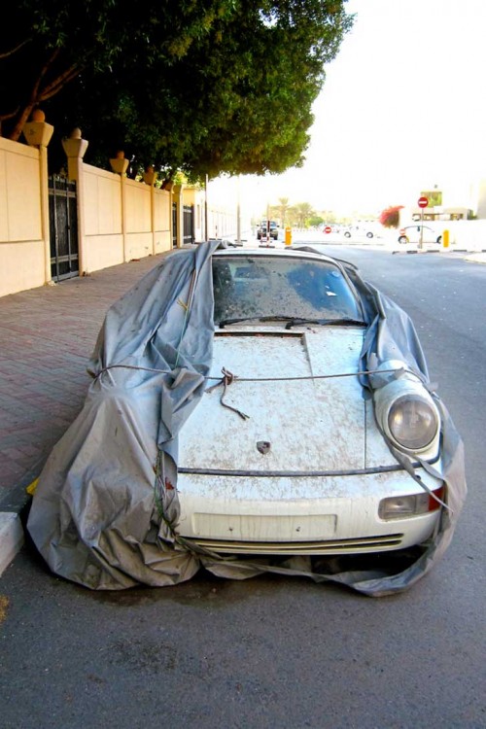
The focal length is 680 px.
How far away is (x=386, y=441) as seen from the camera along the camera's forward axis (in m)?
3.29

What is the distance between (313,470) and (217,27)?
10792 mm

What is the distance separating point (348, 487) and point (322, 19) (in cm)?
1584

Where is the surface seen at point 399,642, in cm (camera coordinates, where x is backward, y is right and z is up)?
(-288, 66, -118)

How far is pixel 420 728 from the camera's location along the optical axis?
239cm

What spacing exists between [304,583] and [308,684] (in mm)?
757

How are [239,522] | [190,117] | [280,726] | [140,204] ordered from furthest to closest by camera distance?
1. [140,204]
2. [190,117]
3. [239,522]
4. [280,726]

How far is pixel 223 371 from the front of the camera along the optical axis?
373cm

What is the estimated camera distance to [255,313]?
4543 millimetres

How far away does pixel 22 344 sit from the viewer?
8422mm

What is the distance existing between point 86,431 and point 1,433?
197cm

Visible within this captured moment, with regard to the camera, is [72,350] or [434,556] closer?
[434,556]

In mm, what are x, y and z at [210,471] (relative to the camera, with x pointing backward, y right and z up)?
(-3152, -151, -497)

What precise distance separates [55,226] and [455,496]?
14.1 metres

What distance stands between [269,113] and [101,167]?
736 cm

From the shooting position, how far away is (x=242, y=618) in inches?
120

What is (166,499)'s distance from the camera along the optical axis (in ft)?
10.2

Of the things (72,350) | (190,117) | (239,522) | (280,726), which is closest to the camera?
(280,726)

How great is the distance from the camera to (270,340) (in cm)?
420

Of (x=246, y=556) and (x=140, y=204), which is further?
(x=140, y=204)

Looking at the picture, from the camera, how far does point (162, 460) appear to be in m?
3.22

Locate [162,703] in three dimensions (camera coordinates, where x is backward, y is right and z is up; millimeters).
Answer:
(-2492, -293, -1239)
